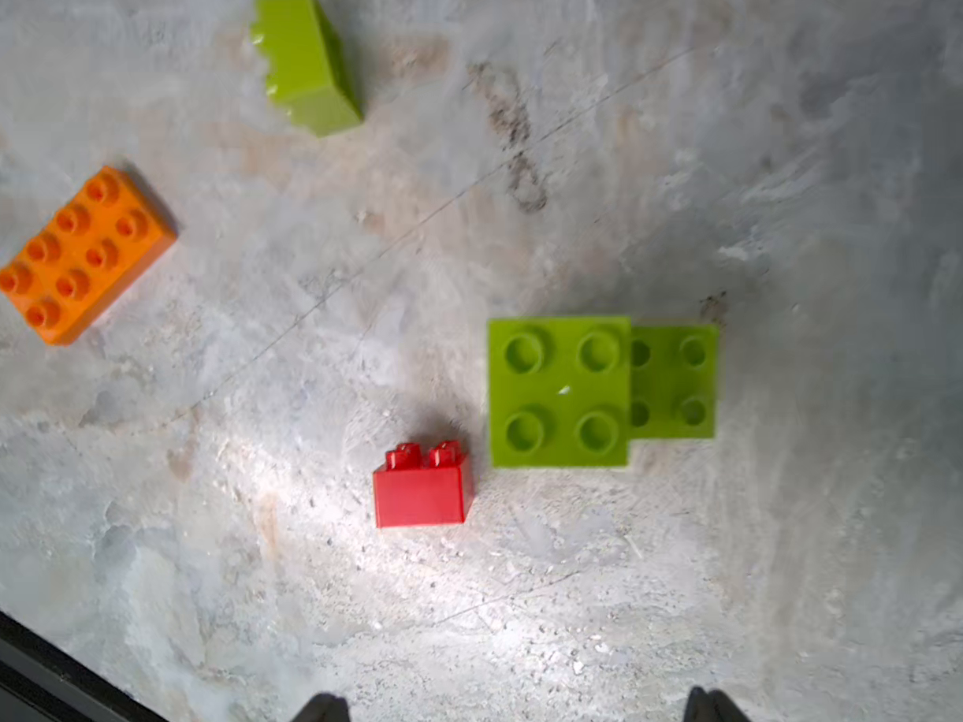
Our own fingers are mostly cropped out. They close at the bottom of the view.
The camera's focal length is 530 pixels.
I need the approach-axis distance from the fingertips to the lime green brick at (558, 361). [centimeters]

7.3 cm

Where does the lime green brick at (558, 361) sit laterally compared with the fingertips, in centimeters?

1.3 cm to the right

